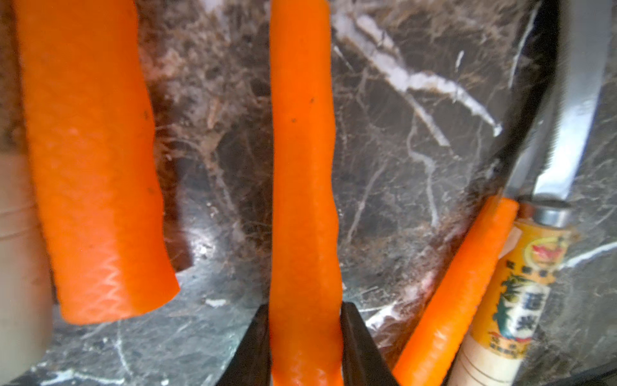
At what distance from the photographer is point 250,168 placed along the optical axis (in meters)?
0.080

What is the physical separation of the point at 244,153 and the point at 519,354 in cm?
15.6

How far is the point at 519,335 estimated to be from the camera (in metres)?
0.102

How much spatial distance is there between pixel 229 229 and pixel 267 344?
4.3 cm

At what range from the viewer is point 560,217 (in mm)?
89

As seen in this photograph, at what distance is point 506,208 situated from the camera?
9.4 centimetres

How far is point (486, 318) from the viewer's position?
0.359 feet

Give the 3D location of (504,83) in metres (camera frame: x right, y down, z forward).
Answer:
(0.079, -0.040, 0.086)

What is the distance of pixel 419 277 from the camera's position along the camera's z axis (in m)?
0.110

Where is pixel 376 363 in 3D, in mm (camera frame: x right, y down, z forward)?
(20, 46, 62)

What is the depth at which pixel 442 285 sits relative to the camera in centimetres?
10.4

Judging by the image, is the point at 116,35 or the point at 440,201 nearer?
the point at 116,35

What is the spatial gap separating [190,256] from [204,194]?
26 mm

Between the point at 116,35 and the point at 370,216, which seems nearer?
the point at 116,35

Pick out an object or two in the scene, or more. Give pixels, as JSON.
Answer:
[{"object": "orange sickle", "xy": [302, 160]}]

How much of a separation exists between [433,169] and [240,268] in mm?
91

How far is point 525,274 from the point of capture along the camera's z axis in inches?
3.79
